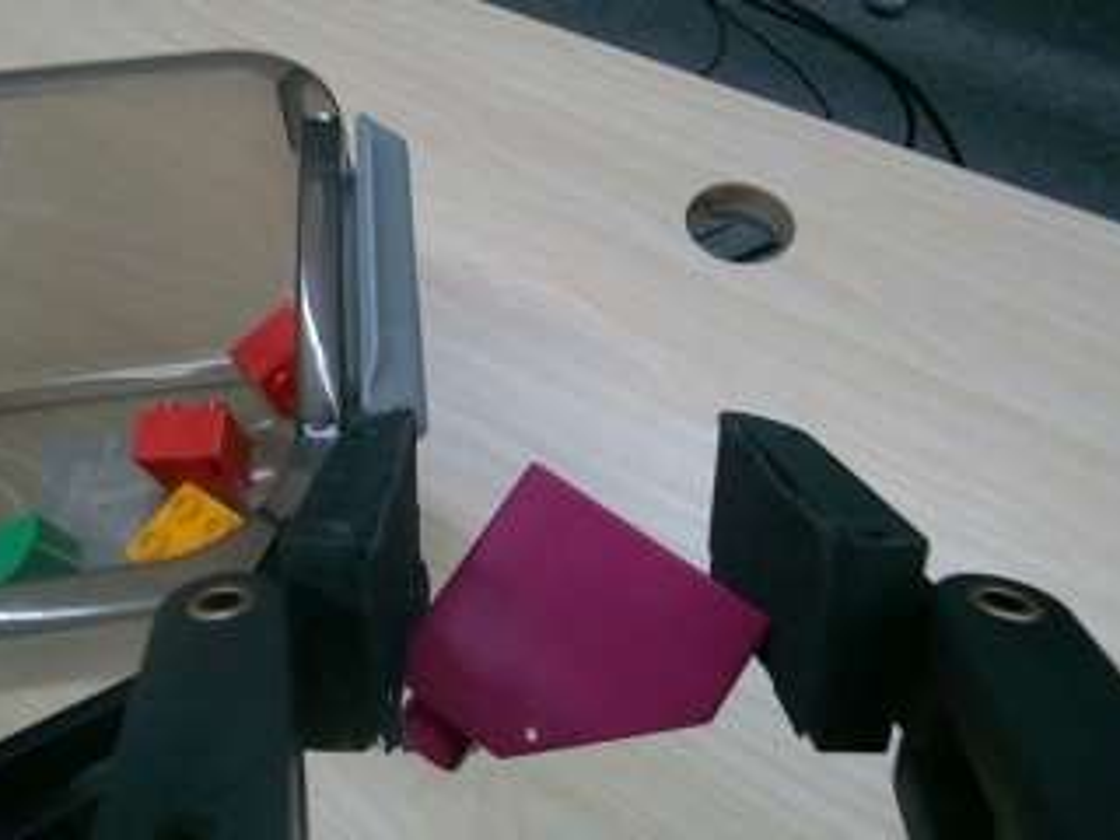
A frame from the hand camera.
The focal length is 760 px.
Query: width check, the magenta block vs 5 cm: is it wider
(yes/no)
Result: No.
